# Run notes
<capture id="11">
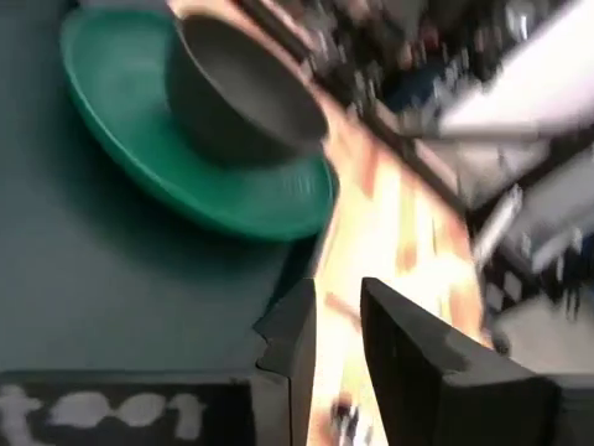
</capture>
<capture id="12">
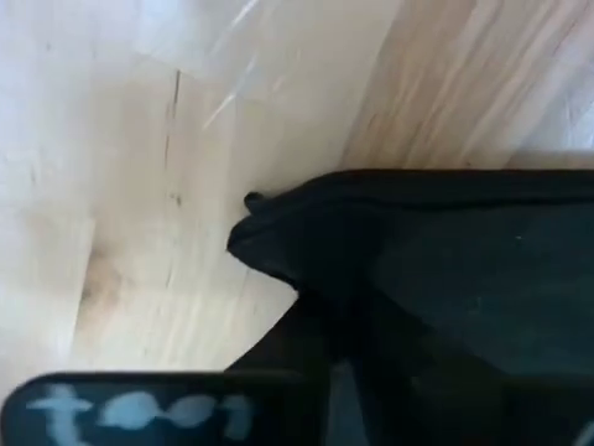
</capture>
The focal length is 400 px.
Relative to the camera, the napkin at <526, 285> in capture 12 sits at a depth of 4 inches.
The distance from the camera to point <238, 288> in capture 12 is 4 inches.
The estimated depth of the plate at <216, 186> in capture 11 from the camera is 14 inches.
